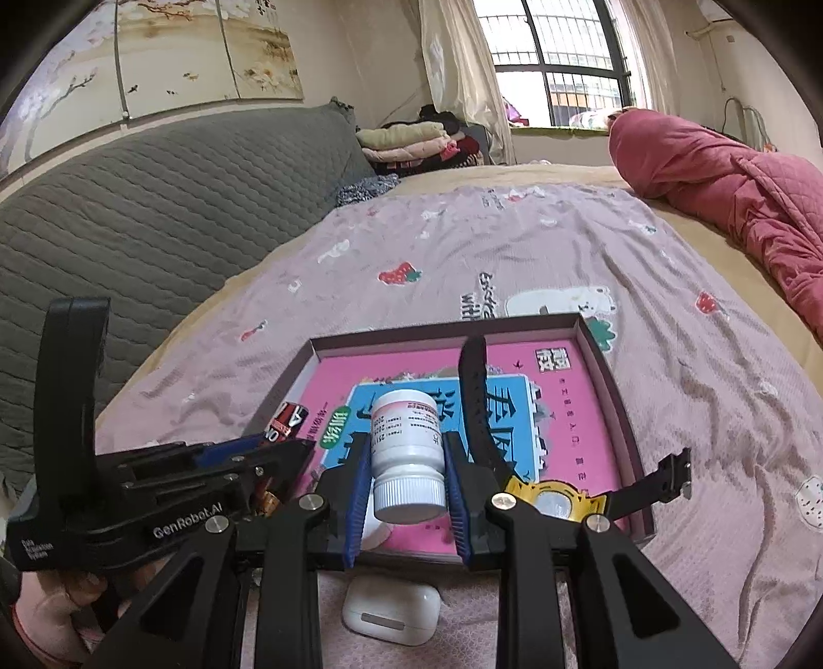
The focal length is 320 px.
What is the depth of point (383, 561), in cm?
15.6
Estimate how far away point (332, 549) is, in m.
0.06
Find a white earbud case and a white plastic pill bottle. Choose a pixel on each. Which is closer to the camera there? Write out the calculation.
White earbud case: at (392, 612), depth ≈ 14.2 cm
White plastic pill bottle: at (407, 453), depth ≈ 10.0 cm
Compare the depths: 10.0 < 14.2
Answer: white plastic pill bottle
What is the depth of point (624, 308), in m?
0.32
